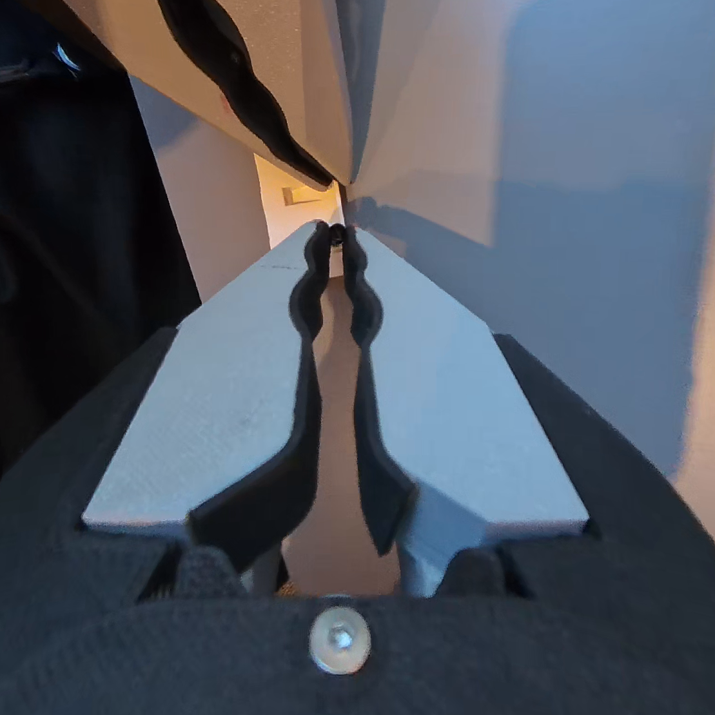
> In this picture, how far from the camera is the surface at [234, 275]?
Maybe 18.6 centimeters.
> Please estimate how far the surface at [234, 275] lies from the surface at [411, 203].
Looks like 7.3 centimeters.
> Is the surface at [230, 585] less than 3 centimeters from the camera? Yes or no?
no
> What's the camera depth reading for the surface at [38, 68]?
About 21.0 centimeters from the camera.
> What's the straight distance from the surface at [230, 585] over to the surface at [626, 92]?
Somewhere around 13.3 centimeters.
> Which of the surface at [301, 294] and the surface at [411, 203] is at the front, depth-wise?
The nearer one is the surface at [301, 294].
> More than 5 centimeters between the camera and the surface at [626, 92]? Yes or no?
yes
